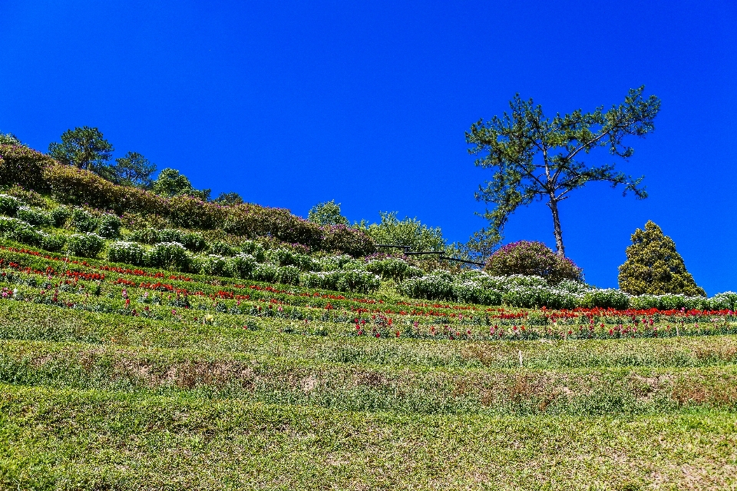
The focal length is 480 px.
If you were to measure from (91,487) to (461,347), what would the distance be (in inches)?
314

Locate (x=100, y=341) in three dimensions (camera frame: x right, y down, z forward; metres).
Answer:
(-5.59, 2.00, 10.02)

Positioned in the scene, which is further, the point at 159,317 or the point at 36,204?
the point at 36,204

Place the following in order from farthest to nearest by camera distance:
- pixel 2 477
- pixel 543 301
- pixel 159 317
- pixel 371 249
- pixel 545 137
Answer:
1. pixel 545 137
2. pixel 371 249
3. pixel 543 301
4. pixel 159 317
5. pixel 2 477

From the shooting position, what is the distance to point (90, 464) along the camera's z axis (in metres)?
6.05

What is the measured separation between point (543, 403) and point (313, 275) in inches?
485

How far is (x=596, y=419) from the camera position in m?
7.98

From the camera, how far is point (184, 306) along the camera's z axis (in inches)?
528

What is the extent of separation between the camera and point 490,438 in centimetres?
728

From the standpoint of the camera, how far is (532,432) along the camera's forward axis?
24.5 ft

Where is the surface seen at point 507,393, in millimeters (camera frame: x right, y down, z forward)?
(2507, 2667, 8695)

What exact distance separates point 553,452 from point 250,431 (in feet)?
14.5

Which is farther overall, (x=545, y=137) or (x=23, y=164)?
(x=545, y=137)

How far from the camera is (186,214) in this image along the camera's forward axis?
27516 mm

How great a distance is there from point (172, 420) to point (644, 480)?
659cm

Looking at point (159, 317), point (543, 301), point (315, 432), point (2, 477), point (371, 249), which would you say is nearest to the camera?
point (2, 477)

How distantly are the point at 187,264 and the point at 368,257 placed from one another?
11.4 m

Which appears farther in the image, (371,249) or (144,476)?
(371,249)

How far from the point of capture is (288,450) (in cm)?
673

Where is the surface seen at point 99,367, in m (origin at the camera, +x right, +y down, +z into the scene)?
(-4.77, 2.16, 8.52)

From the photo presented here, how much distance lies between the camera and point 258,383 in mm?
8625

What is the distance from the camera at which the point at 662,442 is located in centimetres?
710

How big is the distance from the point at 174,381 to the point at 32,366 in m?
2.42
